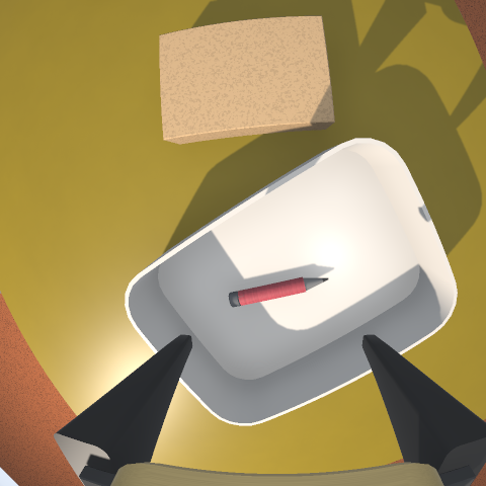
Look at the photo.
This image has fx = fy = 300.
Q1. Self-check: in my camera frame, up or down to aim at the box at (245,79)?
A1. up

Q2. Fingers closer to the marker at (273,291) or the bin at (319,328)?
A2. marker

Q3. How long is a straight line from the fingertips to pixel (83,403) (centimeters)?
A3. 36.2

